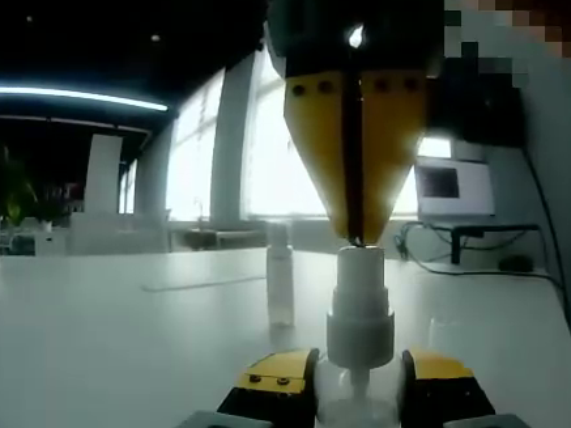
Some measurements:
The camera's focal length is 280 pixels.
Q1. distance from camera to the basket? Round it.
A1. not in the image

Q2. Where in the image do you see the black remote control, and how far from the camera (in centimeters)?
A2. not visible

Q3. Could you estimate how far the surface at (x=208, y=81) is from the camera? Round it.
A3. 343 centimetres

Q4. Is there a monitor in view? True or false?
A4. true

